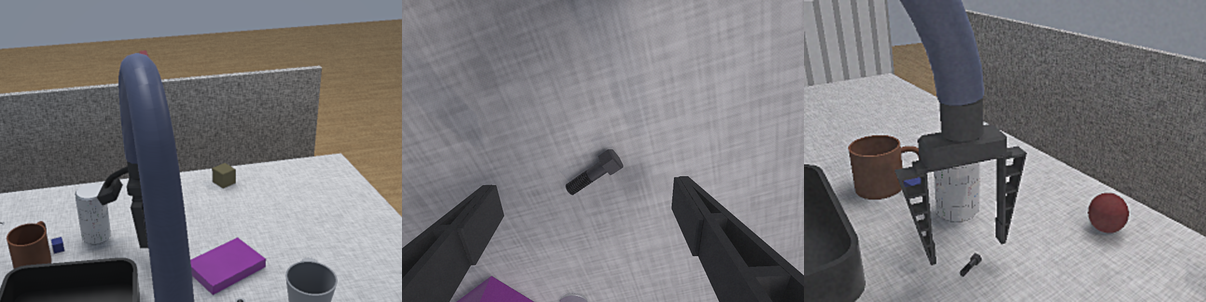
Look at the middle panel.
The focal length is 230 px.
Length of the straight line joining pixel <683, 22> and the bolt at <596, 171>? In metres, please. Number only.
0.084

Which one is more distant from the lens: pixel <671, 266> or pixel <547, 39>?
pixel <671, 266>

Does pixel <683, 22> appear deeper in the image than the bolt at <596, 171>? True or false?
False.

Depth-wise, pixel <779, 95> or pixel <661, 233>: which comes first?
pixel <779, 95>

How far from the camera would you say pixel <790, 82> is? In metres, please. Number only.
0.120

